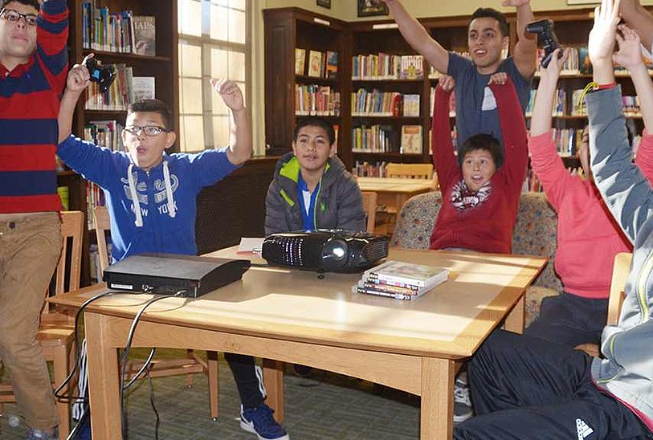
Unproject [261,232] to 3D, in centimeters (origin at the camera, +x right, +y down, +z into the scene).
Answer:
(-53, 10, 573)

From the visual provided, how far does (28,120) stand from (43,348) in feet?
2.42

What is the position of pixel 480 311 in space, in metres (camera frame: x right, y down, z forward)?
(0.34, 0.20, 1.50)

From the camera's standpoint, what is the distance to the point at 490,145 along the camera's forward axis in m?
2.65

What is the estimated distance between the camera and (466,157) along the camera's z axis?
8.78 feet

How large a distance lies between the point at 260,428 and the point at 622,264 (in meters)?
1.37

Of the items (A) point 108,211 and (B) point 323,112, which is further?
(B) point 323,112

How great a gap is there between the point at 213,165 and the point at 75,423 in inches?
36.8

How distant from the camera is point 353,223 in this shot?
263 cm

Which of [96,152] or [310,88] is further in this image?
[310,88]

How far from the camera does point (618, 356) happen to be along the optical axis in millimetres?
1358

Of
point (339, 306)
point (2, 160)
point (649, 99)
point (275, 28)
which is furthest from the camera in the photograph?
point (275, 28)

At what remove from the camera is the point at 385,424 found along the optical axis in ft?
8.44

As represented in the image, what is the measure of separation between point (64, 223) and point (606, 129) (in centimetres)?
185

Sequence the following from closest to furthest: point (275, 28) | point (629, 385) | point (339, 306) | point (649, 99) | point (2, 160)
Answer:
point (629, 385), point (339, 306), point (649, 99), point (2, 160), point (275, 28)

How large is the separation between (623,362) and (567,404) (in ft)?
0.45

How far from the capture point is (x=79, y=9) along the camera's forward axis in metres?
4.19

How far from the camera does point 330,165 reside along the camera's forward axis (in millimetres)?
2717

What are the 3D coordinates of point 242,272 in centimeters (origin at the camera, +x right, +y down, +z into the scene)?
(-22, 13, 182)

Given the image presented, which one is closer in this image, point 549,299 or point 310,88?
point 549,299

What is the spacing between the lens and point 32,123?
2.31 metres

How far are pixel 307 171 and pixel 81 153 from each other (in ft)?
2.67

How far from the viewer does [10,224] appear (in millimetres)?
2265
